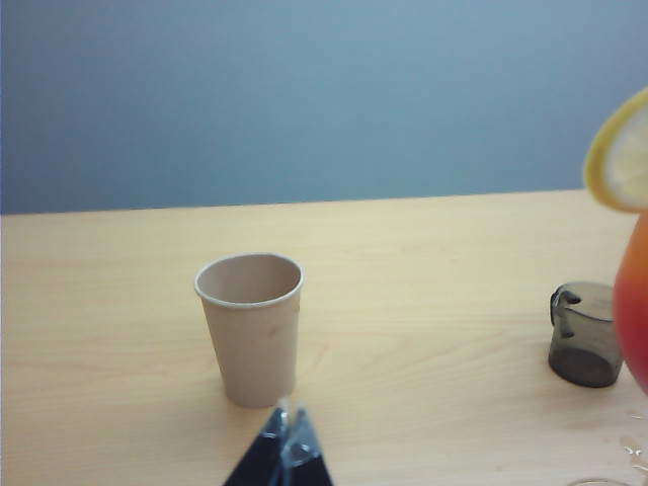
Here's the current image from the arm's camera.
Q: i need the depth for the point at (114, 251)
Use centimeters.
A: 57.0 cm
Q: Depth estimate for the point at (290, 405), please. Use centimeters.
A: 32.9 cm
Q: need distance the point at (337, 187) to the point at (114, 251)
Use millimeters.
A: 335 mm
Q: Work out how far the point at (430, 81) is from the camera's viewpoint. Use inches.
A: 26.5 in
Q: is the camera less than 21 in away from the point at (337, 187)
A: no
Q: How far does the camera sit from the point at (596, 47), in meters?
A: 0.678 m
